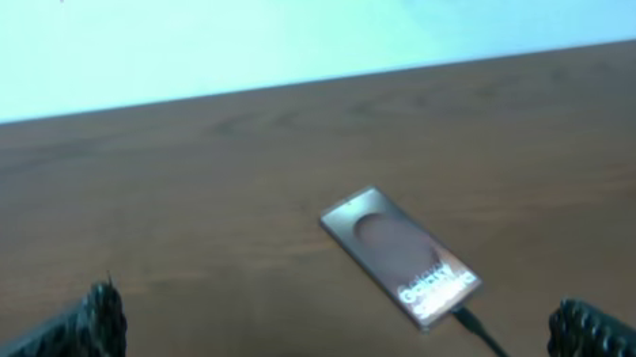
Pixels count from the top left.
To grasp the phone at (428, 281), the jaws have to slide right.
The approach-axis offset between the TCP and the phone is 24 cm.
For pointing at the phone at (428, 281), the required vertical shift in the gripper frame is down.
